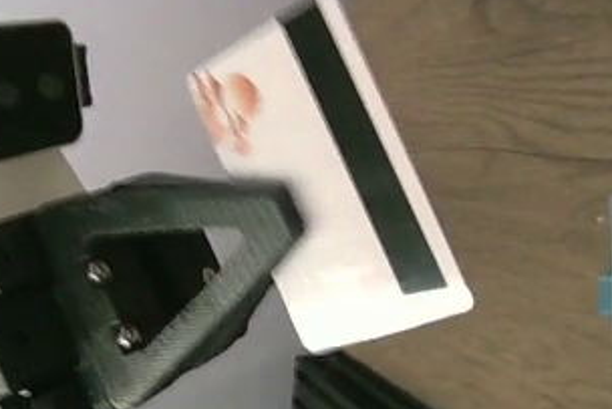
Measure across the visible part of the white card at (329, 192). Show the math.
Actual span ~ 8.7 cm
Endpoints: (256, 29), (393, 332)
Span in the image = sqrt((393 - 256)**2 + (332 - 29)**2) = 333 px
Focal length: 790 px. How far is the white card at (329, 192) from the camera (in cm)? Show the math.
Distance from the camera = focal length * actual span / span in the image = 790 * 8.7 / 333 = 20.6 cm
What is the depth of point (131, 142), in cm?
73.4
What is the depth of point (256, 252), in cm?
21.3
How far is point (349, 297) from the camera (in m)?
0.21
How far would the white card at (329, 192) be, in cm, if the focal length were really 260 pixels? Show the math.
Distance from the camera = focal length * actual span / span in the image = 260 * 8.7 / 333 = 6.8 cm
